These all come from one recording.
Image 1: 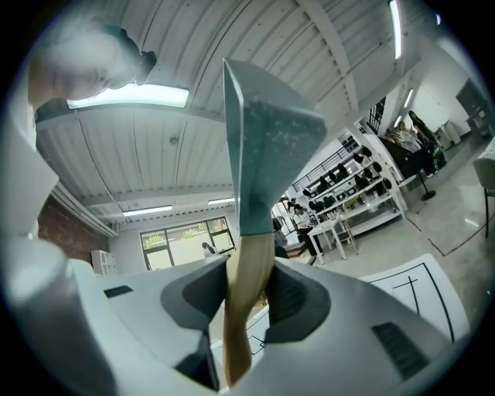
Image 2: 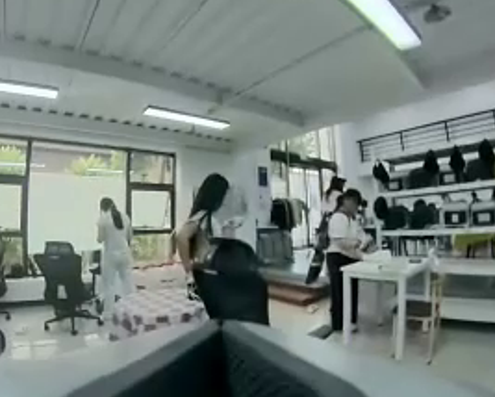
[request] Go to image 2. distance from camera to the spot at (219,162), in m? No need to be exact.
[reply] approximately 5.3 m
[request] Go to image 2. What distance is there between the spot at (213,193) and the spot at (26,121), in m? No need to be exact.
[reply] approximately 3.3 m
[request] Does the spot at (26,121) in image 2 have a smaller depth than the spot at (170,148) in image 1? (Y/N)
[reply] N
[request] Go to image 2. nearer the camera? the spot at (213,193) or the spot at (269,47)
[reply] the spot at (213,193)
